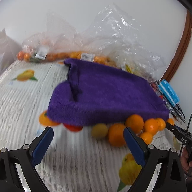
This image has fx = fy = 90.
Find the depth of the purple towel seen at [105, 93]. (in mm) Roughly is fine. Reply in plain English.
=> Roughly 244 mm from the viewpoint.
Camera-wise, point [143, 69] or point [18, 99], which is closer? Reply in plain English.
=> Point [18, 99] is in front.
How much farther from the camera is point [87, 68] than point [95, 87] in mm? Roughly is fine. Reply in plain English.
=> Just about 46 mm.
